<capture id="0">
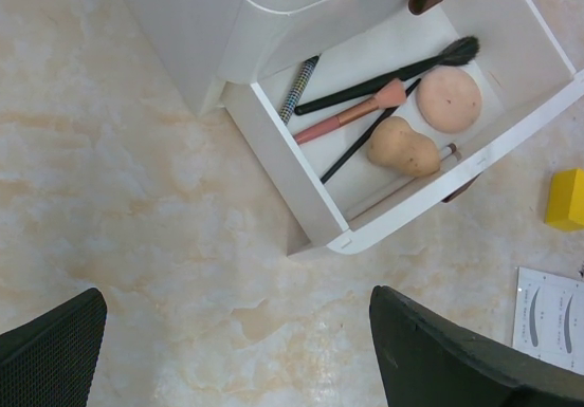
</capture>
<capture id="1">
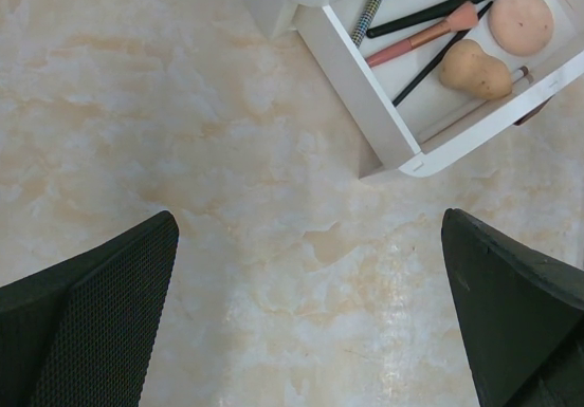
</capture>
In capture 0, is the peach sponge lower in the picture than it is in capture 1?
yes
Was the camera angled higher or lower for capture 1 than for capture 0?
lower
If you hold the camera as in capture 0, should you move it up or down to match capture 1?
down
